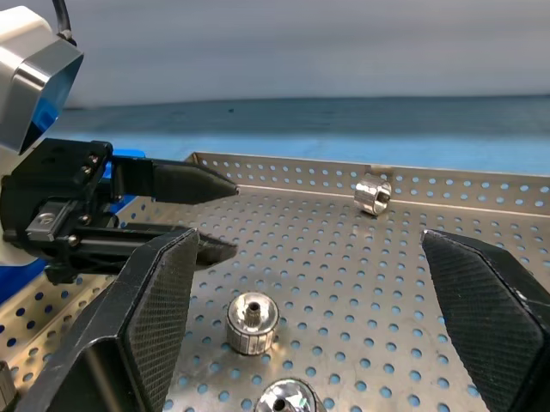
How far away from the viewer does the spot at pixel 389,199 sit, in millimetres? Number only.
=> 317
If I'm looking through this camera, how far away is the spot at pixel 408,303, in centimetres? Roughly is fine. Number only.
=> 23
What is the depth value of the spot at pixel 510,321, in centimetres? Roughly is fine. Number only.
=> 6
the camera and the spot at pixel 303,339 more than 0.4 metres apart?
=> Nope
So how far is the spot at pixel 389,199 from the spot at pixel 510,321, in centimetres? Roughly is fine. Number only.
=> 26
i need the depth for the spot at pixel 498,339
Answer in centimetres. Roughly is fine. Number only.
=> 7
